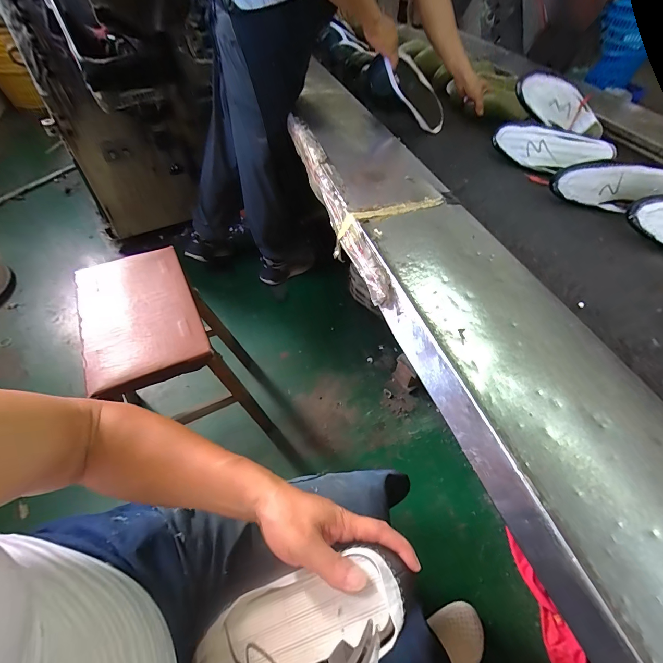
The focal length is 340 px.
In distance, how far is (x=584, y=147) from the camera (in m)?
0.87

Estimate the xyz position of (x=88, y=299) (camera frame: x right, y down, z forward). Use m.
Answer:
(-0.540, -0.071, 0.751)

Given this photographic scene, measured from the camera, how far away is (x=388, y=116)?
984mm

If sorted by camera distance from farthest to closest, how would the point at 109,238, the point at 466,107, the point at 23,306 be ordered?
1. the point at 109,238
2. the point at 23,306
3. the point at 466,107

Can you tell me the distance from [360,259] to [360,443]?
2.243ft

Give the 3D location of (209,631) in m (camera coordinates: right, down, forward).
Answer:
(-0.124, 0.307, 0.346)

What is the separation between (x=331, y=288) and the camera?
4.850ft

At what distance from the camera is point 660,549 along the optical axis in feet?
1.03

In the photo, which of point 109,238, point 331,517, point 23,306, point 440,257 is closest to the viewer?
point 331,517

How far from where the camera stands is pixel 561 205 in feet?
2.53

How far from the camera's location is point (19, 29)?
3.670 ft

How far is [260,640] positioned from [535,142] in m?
1.12

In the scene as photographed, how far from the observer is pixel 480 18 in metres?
1.92

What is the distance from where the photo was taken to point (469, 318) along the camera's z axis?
0.49m

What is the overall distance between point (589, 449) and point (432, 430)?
773 mm

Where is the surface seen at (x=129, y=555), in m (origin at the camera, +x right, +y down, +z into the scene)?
(-0.230, 0.254, 0.384)

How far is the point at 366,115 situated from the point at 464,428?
921 mm

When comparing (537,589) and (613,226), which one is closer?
(613,226)

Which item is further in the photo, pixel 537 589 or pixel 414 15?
pixel 414 15

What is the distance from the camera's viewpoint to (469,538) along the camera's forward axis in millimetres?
920

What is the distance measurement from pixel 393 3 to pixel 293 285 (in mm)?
1637

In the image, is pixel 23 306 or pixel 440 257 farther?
pixel 23 306

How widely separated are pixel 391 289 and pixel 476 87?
978mm
